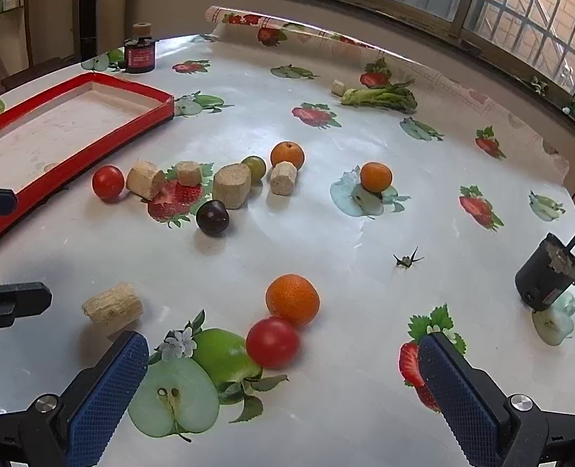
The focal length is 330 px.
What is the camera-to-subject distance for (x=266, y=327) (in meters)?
0.19

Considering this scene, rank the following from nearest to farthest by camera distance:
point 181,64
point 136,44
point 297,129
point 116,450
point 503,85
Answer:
1. point 116,450
2. point 297,129
3. point 136,44
4. point 181,64
5. point 503,85

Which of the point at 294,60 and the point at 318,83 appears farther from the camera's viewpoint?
the point at 294,60

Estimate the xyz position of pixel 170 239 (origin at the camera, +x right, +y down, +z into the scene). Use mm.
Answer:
(-96, 4, 256)

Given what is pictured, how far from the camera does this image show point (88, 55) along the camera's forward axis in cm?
158.2

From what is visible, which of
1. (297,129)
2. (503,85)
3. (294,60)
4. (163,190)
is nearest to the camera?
(163,190)

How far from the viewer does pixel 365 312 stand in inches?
9.58

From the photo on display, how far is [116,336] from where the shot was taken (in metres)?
0.19

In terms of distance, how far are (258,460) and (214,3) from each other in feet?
6.37

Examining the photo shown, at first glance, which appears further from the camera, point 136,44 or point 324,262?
point 136,44

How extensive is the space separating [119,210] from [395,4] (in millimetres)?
1473

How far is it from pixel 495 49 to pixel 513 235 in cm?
114.3

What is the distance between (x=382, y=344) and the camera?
0.23m

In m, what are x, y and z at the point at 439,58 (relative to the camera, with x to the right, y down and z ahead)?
(0.628, -0.723, 1.099)

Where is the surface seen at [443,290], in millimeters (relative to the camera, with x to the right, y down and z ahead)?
(144, 51, 274)

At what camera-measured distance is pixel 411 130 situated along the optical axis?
505 mm

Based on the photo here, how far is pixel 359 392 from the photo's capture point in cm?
19.7

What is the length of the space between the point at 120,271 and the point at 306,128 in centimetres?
30.5

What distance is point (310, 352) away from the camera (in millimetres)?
213

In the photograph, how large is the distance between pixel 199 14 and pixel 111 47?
671 mm

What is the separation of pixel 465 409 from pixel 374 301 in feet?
0.59

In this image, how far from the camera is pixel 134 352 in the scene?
0.10 metres
